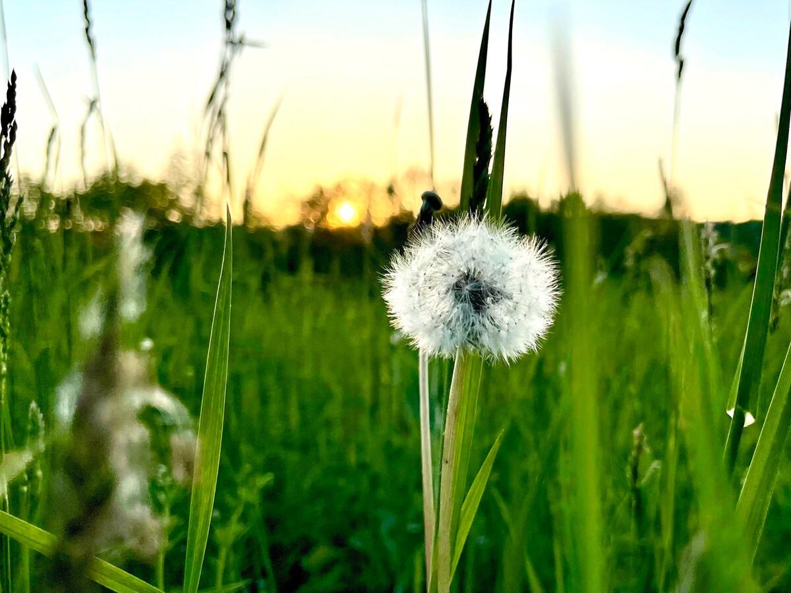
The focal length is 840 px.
**Question:** How much is the width of the white dandelion puff?
Options: 4.7 centimeters | 2.7 centimeters
**Answer:** 4.7 centimeters

**Question:** Depth of the blurred grass blade @ (x=474, y=502) from the viewer?
Options: 44.1 centimeters | 21.3 centimeters
**Answer:** 21.3 centimeters

**Question:** Give the depth of the white dandelion puff relative to the camera.
Options: 49.5 centimeters | 22.8 centimeters | 107.6 centimeters
**Answer:** 22.8 centimeters

**Question:** What is the depth value of the dandelion stem @ (x=426, y=458)?
Options: 71.7 centimeters | 39.7 centimeters | 22.0 centimeters
**Answer:** 22.0 centimeters

